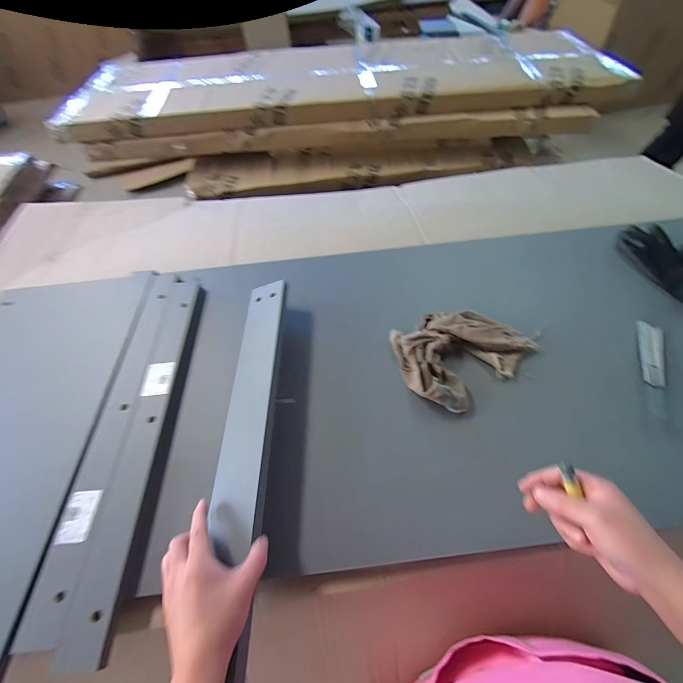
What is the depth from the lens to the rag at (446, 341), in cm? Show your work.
Edge pixels: (390, 346), (538, 346)
Physical size parallel to the image plane ≈ 24.6 cm
Apparent size = 538 − 390 = 148 px
Focal length ≈ 330 px
Distance = focal length × physical size ÷ apparent size = 330 × 24.6 ÷ 148 = 54.9 cm
